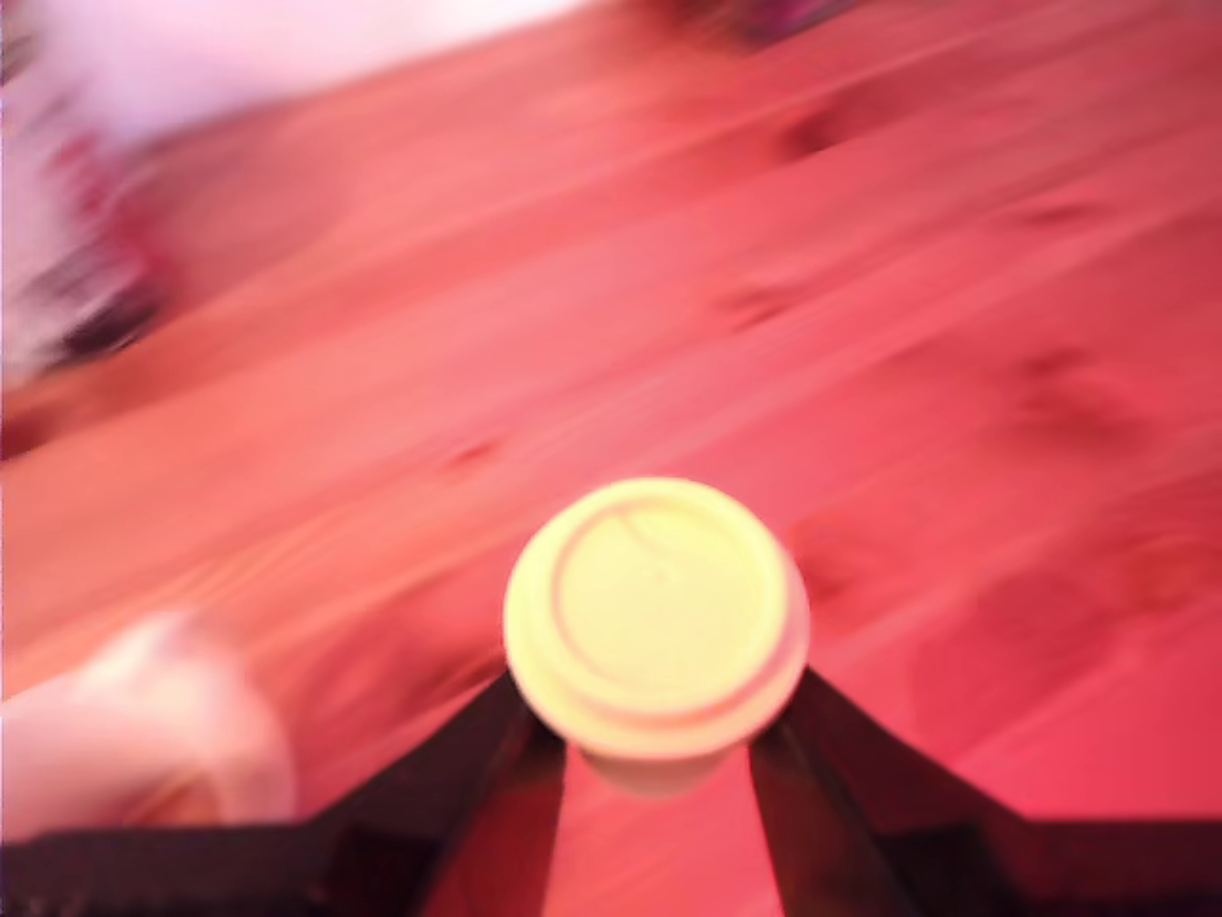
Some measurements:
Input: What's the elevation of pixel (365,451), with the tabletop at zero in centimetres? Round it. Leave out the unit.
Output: 0
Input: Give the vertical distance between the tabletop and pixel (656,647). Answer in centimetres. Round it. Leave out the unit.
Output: 16
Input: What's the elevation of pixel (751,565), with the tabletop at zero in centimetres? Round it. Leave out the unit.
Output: 16
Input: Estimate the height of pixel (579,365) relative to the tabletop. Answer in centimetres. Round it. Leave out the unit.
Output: 0
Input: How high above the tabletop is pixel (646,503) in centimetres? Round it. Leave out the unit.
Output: 16
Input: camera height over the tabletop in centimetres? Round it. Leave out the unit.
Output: 25
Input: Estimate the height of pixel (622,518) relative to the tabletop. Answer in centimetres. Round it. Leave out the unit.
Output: 16
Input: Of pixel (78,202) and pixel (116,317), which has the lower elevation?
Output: pixel (116,317)
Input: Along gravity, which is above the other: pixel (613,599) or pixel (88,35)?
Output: pixel (613,599)
